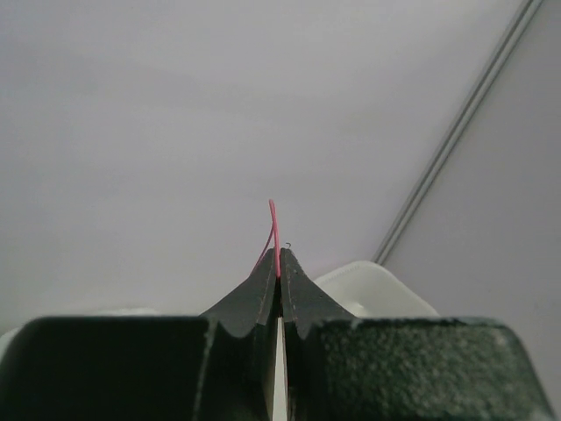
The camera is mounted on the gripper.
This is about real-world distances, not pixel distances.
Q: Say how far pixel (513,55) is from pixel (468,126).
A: roughly 16.9 cm
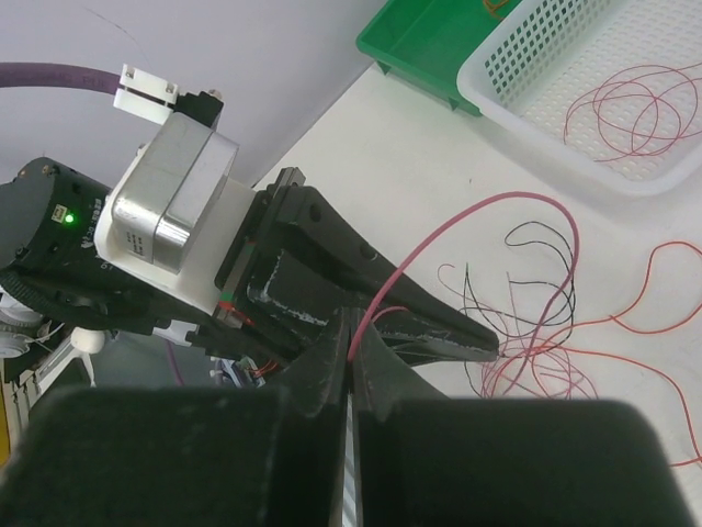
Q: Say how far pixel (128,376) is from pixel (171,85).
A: roughly 72.1 cm
